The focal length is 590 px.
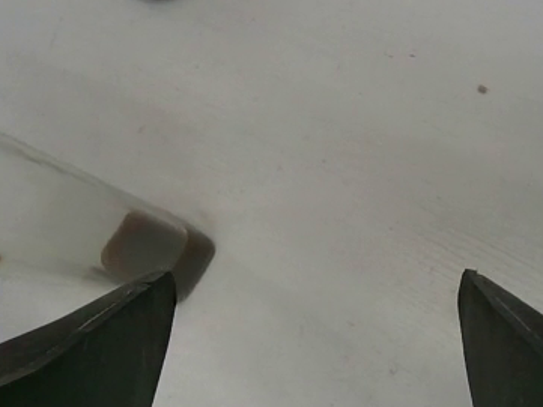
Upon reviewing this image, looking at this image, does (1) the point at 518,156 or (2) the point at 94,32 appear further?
(2) the point at 94,32

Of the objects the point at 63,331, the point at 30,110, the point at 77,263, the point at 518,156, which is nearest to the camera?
the point at 63,331

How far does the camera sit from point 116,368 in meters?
0.117

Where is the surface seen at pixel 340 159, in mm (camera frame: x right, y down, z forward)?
(48, -30, 407)

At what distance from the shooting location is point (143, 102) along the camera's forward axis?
18.36 inches

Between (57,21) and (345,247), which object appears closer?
(345,247)

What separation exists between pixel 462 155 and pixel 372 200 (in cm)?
6.7

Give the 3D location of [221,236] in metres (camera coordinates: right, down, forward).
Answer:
(-0.034, 0.023, 0.419)

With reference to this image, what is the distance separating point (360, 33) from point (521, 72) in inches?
4.62

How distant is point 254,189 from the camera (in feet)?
1.379

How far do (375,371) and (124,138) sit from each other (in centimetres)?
25.5

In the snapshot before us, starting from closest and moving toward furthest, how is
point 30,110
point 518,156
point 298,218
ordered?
1. point 518,156
2. point 298,218
3. point 30,110

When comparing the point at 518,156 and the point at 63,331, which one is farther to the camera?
the point at 518,156

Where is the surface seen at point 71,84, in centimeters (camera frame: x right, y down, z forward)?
(-15.8, -9.4, 49.1)

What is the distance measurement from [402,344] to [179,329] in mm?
153

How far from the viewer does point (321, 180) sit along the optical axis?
40.7cm

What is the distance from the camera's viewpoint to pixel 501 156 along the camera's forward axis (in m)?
0.373

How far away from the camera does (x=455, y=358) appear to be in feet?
1.154

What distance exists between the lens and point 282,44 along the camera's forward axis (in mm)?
443

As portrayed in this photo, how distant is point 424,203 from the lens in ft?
1.251

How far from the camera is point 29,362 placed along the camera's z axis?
0.091m

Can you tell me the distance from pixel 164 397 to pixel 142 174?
0.161 m

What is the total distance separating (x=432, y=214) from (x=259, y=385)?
159 mm
